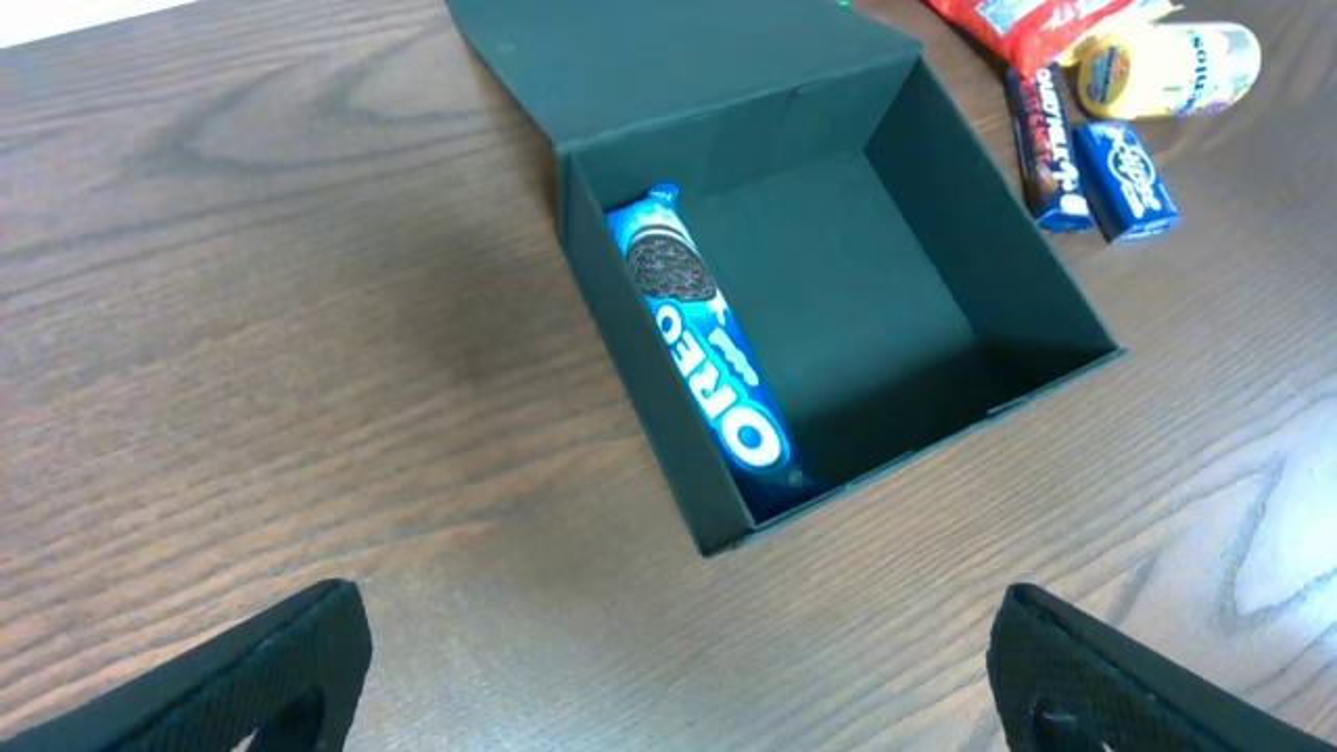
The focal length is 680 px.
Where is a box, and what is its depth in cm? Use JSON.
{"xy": [767, 103], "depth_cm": 33.7}
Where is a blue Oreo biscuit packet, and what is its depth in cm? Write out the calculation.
Pixel: (1135, 207)
Endpoints: (1092, 187), (1156, 169)
Size in the image = sqrt((1156 - 1092)**2 + (187 - 169)**2) = 66 px
Physical size ~ 4.3 cm
Distance = focal length * physical size / size in the image = 680 * 4.3 / 66 = 44.3 cm
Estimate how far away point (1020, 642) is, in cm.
8.8
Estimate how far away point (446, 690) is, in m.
0.288
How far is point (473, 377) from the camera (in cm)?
33.6
